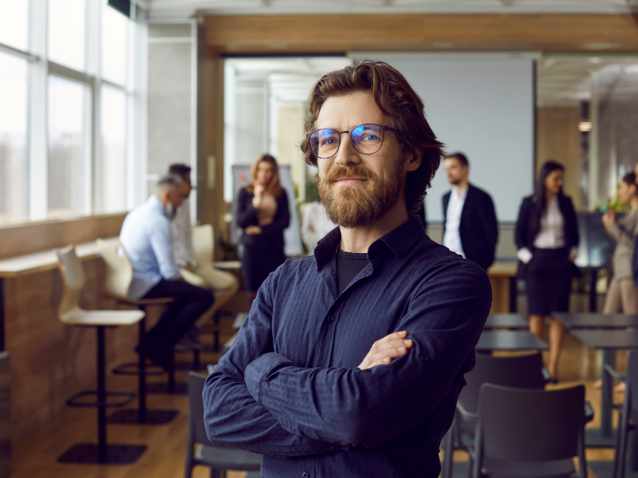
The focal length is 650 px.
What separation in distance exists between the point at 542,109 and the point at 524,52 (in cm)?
85

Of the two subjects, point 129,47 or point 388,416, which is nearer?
point 388,416

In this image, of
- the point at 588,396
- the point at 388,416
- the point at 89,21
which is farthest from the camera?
the point at 89,21

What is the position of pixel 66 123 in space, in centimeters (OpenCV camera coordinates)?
(-216, -99, 553)

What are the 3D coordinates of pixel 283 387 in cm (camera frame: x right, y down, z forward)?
(-6, 26, 115)

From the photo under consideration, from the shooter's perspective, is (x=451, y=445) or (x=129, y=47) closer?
(x=451, y=445)

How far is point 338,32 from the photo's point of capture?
285 inches

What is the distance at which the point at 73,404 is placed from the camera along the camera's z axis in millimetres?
3820

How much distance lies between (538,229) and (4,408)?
3.80m

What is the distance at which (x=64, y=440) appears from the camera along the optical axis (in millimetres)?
4020

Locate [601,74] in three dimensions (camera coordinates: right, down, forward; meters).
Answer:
(3.46, -2.02, 7.91)

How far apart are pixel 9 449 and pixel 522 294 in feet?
18.0

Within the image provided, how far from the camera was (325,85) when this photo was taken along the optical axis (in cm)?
125

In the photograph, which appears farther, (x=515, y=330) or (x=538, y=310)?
(x=538, y=310)

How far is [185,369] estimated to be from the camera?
18.7ft

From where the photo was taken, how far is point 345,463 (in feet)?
3.67

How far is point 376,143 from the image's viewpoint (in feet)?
3.92

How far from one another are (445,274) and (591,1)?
683 cm

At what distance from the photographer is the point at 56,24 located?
5.25 metres

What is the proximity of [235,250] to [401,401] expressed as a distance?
7.03 m

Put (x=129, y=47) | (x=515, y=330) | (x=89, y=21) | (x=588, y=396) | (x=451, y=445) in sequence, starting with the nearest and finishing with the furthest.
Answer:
1. (x=451, y=445)
2. (x=515, y=330)
3. (x=588, y=396)
4. (x=89, y=21)
5. (x=129, y=47)

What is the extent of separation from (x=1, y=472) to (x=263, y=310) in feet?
9.00

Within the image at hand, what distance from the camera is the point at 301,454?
1.15m
